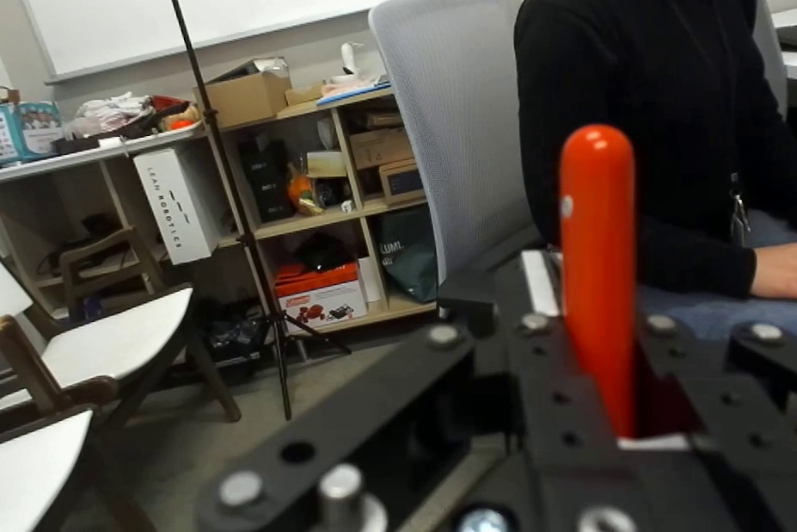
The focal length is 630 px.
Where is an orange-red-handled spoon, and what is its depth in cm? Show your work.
Location: (599, 257)
Opposite edges: (562, 281), (635, 281)
Size in pixels = 635 − 562 = 73 px
Actual size ≈ 1.4 cm
Distance = focal length × actual size / size in pixels = 630 × 1.4 / 73 = 12.1 cm
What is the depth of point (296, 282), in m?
2.224
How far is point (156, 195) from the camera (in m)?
1.922
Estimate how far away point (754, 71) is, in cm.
101.3
